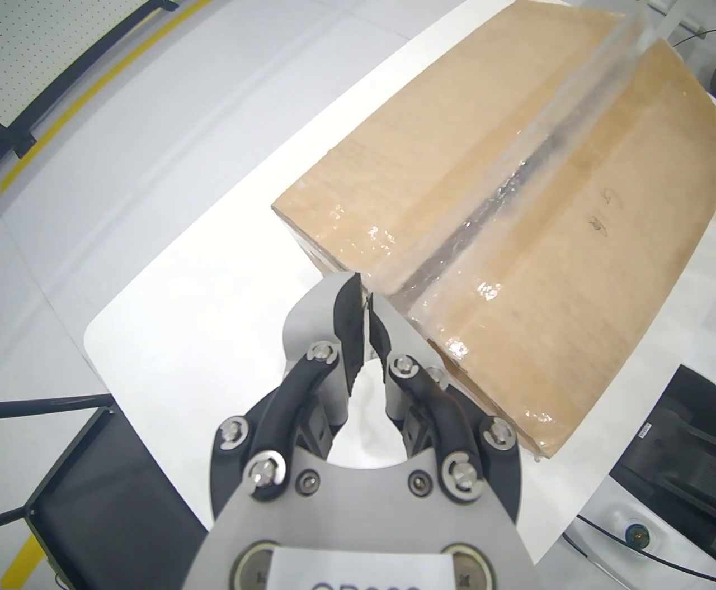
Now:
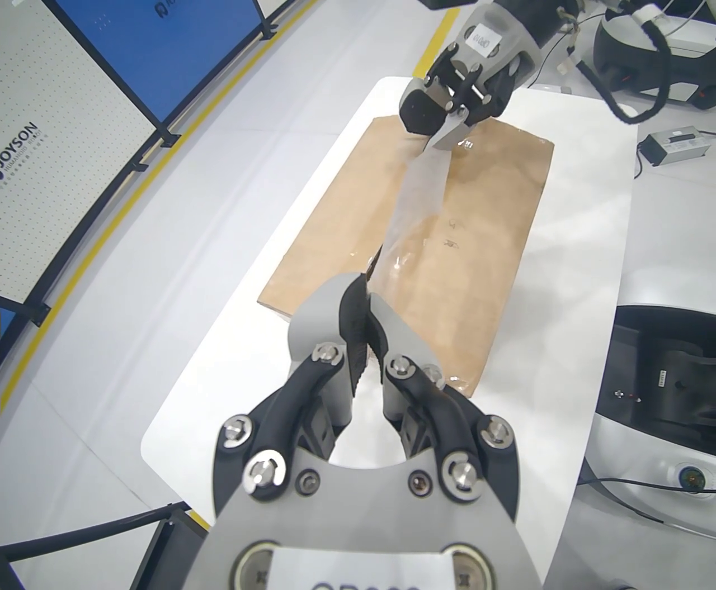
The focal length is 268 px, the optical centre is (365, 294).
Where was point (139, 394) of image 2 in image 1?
[111, 263]
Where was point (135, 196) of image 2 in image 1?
[153, 37]
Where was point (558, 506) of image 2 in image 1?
[533, 549]
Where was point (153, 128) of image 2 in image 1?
out of view
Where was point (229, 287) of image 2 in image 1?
[233, 179]
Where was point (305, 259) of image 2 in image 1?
[364, 166]
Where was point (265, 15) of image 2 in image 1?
out of view
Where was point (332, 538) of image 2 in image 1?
on the gripper
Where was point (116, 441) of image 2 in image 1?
[78, 303]
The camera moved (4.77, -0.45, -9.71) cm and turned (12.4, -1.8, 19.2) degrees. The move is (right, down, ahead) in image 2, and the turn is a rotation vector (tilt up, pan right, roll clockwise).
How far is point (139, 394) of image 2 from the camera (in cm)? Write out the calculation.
Same point in image 1: (111, 263)
Lens distortion: too large to triangulate
Depth by eye ≈ 113.4 cm
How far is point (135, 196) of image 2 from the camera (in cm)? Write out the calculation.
Same point in image 1: (153, 37)
Lens distortion: too large to triangulate
Depth by eye ≈ 173.1 cm
